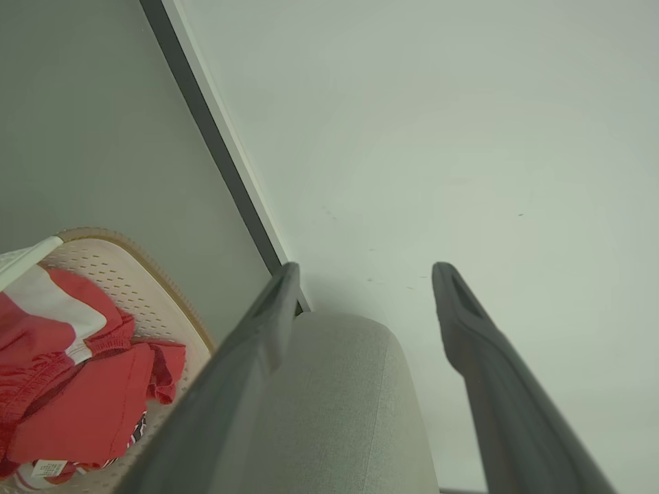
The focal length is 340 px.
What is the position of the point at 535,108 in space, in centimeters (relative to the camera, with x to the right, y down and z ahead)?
(21.0, -14.3, 32.2)

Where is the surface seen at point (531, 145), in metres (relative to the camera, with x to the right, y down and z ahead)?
(0.219, -0.111, 0.342)

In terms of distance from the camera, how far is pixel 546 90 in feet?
1.02

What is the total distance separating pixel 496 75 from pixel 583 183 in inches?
6.23

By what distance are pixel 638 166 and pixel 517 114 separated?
15.6 centimetres

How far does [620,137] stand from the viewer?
31.9 cm

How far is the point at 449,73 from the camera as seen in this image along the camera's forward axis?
1.110 ft

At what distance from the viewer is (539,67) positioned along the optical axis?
0.30 metres

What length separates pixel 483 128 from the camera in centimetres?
35.2

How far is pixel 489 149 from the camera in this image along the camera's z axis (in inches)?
14.19

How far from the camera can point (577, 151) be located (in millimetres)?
330

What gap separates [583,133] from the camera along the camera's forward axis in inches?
12.58

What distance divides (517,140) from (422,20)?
0.514 feet

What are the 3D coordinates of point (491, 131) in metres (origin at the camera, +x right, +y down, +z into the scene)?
(0.177, -0.127, 0.350)

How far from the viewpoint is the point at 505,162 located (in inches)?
14.29
